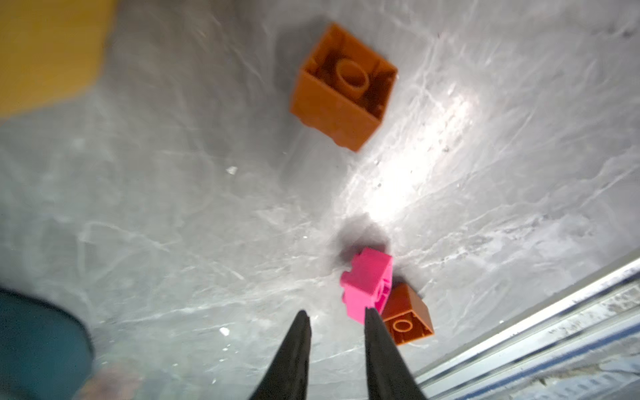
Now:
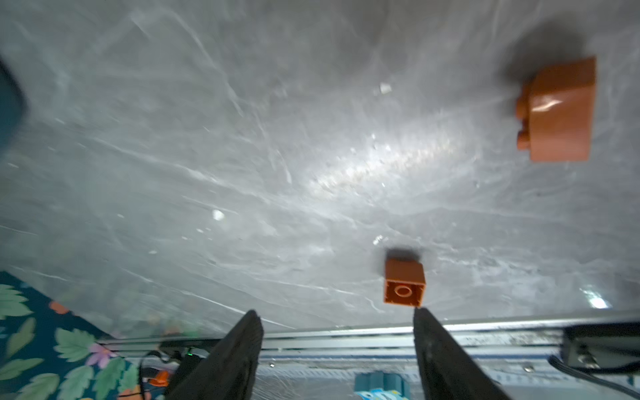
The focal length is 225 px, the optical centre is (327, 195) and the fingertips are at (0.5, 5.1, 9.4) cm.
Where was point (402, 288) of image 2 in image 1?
[398, 323]
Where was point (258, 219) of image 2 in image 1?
[250, 319]
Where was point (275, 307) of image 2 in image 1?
[332, 385]
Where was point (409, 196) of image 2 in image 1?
[334, 232]
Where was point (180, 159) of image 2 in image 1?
[171, 305]
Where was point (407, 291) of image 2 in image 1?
[407, 324]
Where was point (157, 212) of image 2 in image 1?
[191, 350]
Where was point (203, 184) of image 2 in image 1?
[197, 315]
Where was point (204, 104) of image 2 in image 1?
[150, 261]
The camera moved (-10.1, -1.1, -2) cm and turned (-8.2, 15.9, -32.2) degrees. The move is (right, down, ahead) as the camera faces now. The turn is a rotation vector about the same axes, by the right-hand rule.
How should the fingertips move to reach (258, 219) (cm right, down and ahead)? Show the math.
Same point in image 1: (250, 319)
Lens distortion: small
Without the rotation = (250, 319) rotated by (8.2, -15.9, 32.2) degrees = (124, 215)
Disparity in x = 124 - 258 = -134 px
Pixels from centre = 124 - 327 = -203 px
Depth = (focal length · move right - pixels from centre · move ahead) / disparity = (225 · (-10.1) - (-203) · (-2)) / (-134) = (-2272.5 - 406) / (-134) = -2678.5 / (-134) = 20.0 cm
Right of the camera = (x - centre x) · depth / focal length = (258 - 327) · 20.0 / 225 = -6.1 cm
Down from the camera = (y - centre y) · depth / focal length = (219 - 195) · 20.0 / 225 = 2.1 cm
Offset = (right, down, depth) - fingertips = (-6.1, 2.1, 20.0) - (0.5, 5.1, 9.4) = (-6.6, -3.0, 10.6) cm
Would closing now pinch that exact spot? no
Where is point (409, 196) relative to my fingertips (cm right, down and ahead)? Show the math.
Same point in image 1: (334, 232)
Lens distortion: small
Without the rotation = (334, 232) rotated by (8.2, -15.9, 32.2) degrees = (261, 182)
Disparity in x = 261 - 409 = -148 px
Pixels from centre = 261 - 327 = -66 px
Depth = (focal length · move right - pixels from centre · move ahead) / disparity = (225 · (-10.1) - (-66) · (-2)) / (-148) = (-2272.5 - 132) / (-148) = -2404.5 / (-148) = 16.2 cm
Right of the camera = (x - centre x) · depth / focal length = (409 - 327) · 16.2 / 225 = 5.9 cm
Down from the camera = (y - centre y) · depth / focal length = (196 - 195) · 16.2 / 225 = 0.1 cm
Offset = (right, down, depth) - fingertips = (5.9, 0.1, 16.2) - (0.5, 5.1, 9.4) = (5.4, -5.0, 6.8) cm
Would closing now pinch that exact spot? no
